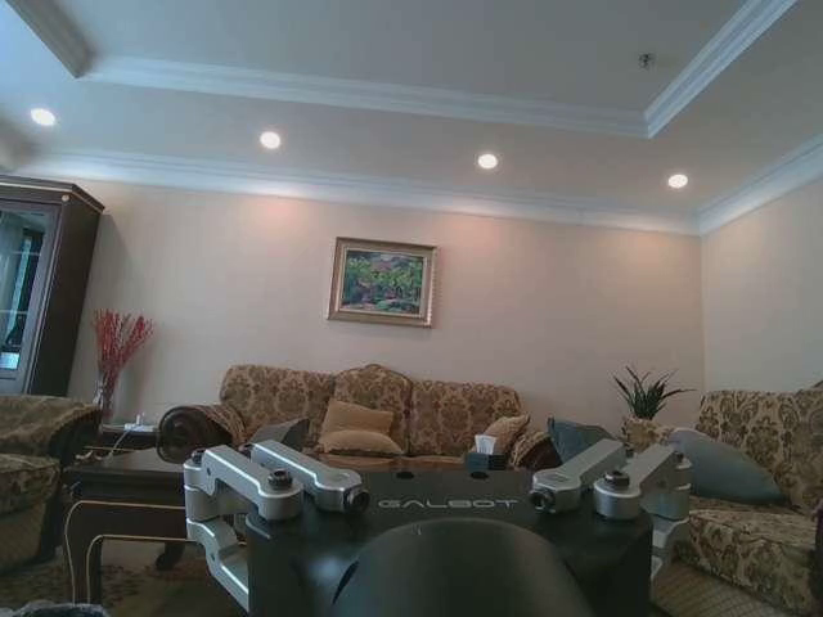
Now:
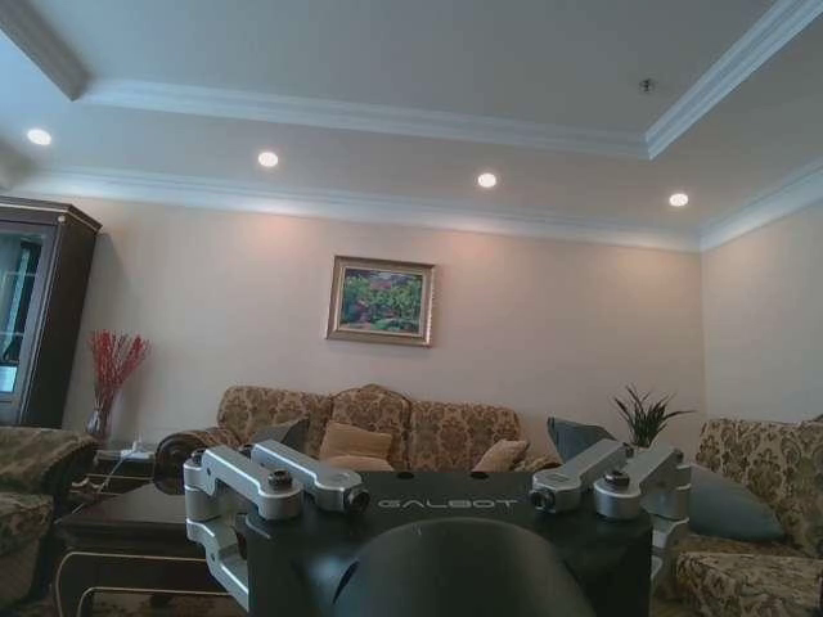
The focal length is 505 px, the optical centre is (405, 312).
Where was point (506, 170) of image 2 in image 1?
[507, 150]
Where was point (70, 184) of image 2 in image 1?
[72, 166]
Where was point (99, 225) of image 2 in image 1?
[102, 206]
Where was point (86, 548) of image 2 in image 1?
[95, 497]
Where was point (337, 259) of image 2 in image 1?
[339, 240]
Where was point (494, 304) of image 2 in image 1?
[495, 285]
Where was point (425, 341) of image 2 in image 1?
[426, 321]
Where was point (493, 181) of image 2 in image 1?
[494, 162]
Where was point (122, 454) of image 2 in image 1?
[126, 428]
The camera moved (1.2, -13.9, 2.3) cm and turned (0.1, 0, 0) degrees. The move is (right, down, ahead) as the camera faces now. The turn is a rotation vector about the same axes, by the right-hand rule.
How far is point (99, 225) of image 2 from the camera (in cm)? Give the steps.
Same point in image 1: (102, 206)
Lens distortion: small
Corrected for the turn = (102, 206) rotated by (-0.1, 0, 0) degrees = (102, 207)
Shift in y = 207 - 225 = -18 px
Pixels from centre = 207 - 312 = -105 px
Depth = (focal length × move down - pixels from centre × move ahead) / shift = (505 × (-13.9) - (-105) × 2.3) / (-18) = (-7019.5 - (-241.5)) / (-18) = -6778 / (-18) = 376.6 cm
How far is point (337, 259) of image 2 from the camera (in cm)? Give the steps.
Same point in image 1: (339, 240)
Lens distortion: small
Corrected for the turn = (339, 240) rotated by (-0.1, 0, 0) degrees = (339, 241)
Shift in y = 241 - 259 = -18 px
Pixels from centre = 241 - 312 = -71 px
Depth = (focal length × move down - pixels from centre × move ahead) / shift = (505 × (-13.9) - (-71) × 2.3) / (-18) = (-7019.5 - (-163.3)) / (-18) = -6856.2 / (-18) = 380.9 cm
